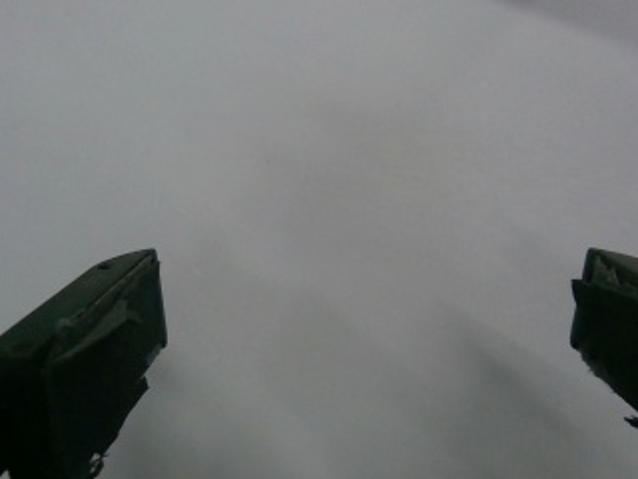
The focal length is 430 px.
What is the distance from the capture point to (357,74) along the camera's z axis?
173 mm

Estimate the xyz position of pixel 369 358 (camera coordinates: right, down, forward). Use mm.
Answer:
(15, 34, 125)

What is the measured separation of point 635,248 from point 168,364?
0.486 feet

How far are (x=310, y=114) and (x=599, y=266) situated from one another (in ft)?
0.375

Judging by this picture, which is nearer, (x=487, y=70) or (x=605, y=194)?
(x=605, y=194)

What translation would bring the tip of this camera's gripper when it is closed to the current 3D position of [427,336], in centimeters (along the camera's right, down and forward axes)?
(2.0, 2.2, 1.4)

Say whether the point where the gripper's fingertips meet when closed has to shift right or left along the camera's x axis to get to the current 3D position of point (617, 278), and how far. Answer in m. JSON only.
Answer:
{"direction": "right", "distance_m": 0.043}

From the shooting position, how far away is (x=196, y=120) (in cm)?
16.8

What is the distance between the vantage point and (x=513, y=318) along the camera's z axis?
0.127 meters

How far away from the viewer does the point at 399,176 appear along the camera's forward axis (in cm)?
15.1

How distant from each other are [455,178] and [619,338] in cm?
8.3

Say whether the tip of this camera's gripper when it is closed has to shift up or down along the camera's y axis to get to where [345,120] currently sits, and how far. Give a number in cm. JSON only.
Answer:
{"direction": "up", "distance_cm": 5.1}

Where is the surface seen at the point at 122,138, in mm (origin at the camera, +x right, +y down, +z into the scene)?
(-75, -38, 166)

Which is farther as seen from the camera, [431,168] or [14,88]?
[14,88]

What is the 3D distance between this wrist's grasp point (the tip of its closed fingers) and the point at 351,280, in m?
0.024

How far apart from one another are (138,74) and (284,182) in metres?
0.083

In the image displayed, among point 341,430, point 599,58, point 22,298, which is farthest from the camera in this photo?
point 599,58

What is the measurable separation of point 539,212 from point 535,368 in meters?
0.051

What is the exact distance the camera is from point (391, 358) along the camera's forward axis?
0.125m

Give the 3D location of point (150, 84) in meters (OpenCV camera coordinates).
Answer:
(-0.069, -0.063, 0.178)

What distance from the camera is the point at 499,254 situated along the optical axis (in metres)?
0.136

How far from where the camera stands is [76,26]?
0.645ft

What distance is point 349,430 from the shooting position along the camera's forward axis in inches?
4.61

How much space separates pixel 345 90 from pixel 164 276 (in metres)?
0.097

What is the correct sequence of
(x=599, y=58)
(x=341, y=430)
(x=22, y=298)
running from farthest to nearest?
(x=599, y=58), (x=22, y=298), (x=341, y=430)

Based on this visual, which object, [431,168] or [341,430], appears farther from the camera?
[431,168]

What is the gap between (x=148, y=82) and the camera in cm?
17.8
